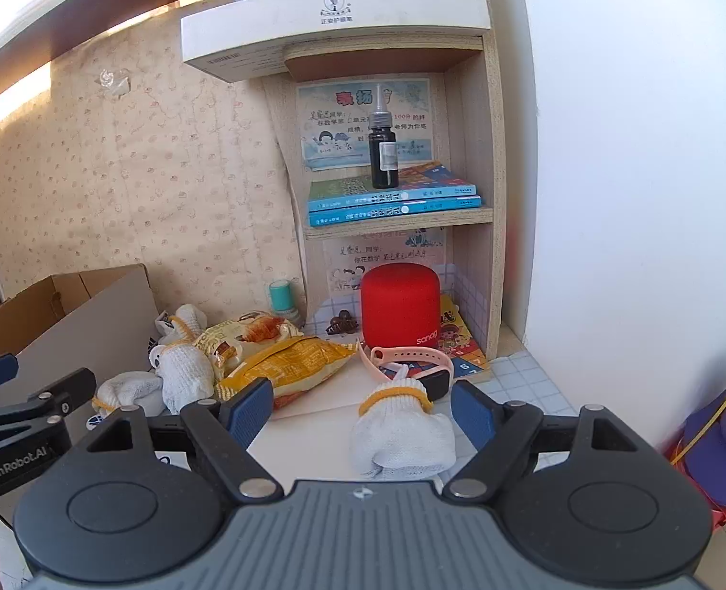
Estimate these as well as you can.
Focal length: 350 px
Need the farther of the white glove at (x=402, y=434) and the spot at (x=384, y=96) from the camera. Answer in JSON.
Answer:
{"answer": "spot at (x=384, y=96)"}
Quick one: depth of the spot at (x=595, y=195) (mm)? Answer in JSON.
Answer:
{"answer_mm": 224}
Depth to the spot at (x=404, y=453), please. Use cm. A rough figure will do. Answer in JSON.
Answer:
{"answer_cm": 20}
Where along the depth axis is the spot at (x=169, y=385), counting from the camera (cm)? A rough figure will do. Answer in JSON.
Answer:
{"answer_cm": 28}
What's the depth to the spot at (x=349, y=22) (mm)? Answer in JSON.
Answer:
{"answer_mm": 194}
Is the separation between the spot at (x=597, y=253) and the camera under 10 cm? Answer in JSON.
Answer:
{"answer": false}
